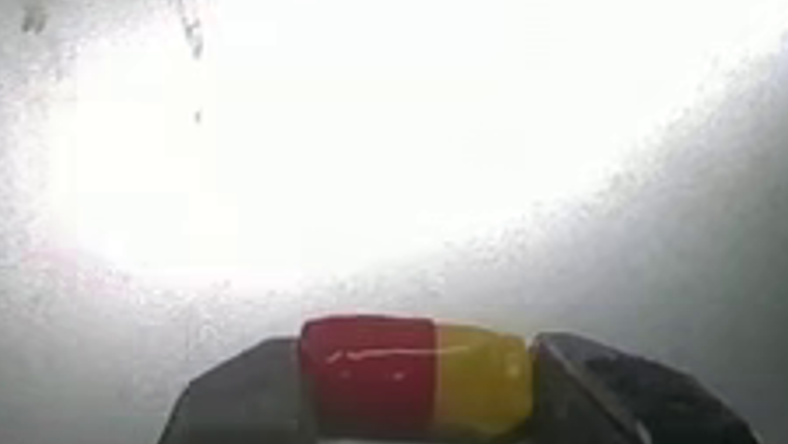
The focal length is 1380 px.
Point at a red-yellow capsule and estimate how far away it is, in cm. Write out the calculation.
Pixel: (397, 379)
Edges: (304, 371), (531, 387)
Size in the image = sqrt((531 - 304)^2 + (387 - 371)^2) = 228 px
Real size: about 1.6 cm
Depth = focal length * real size / size in the image = 1380 * 1.6 / 228 = 9.7 cm
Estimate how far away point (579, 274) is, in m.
0.108
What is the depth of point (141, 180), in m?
0.111
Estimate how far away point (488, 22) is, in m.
0.113
